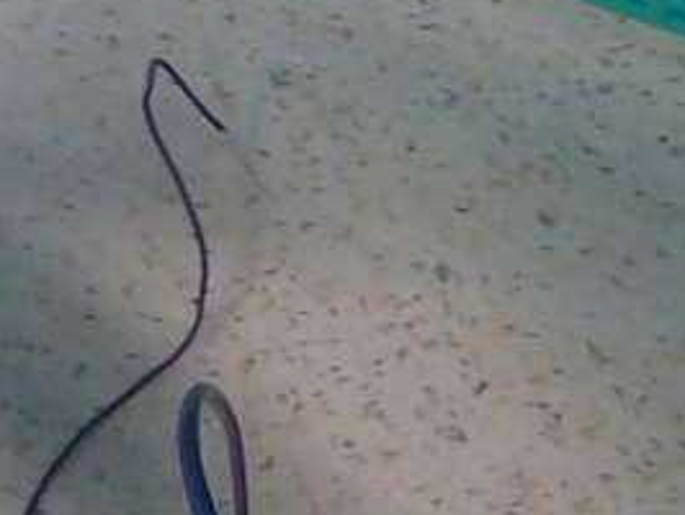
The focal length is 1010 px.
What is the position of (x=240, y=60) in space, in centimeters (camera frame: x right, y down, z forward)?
(-2.8, -5.3, 27.7)

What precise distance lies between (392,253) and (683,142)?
0.070m

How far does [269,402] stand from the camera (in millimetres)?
240

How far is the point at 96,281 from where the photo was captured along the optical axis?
0.266 meters

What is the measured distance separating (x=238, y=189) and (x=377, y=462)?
0.266 ft

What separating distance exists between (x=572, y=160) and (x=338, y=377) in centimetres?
7.4

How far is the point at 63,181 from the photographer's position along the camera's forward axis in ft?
0.919

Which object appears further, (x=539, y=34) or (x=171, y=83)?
(x=171, y=83)

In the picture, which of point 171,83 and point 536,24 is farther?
point 171,83

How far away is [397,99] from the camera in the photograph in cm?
25.8

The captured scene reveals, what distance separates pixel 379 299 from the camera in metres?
0.241

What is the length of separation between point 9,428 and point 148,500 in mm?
46

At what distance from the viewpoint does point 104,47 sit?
0.958ft

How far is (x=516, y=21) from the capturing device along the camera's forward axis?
0.840ft

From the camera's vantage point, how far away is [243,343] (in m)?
0.247

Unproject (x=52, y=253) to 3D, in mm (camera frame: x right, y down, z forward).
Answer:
(-79, -1, 273)

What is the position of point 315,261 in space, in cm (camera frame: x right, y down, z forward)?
(-0.7, 0.1, 25.0)

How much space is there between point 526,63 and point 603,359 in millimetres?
76

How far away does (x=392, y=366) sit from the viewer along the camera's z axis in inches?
9.23

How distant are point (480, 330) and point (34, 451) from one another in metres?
0.118
